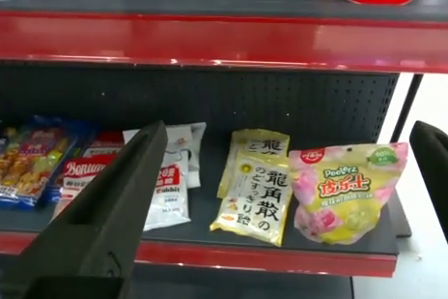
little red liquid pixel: no little red liquid visible
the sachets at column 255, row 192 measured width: 12.4cm
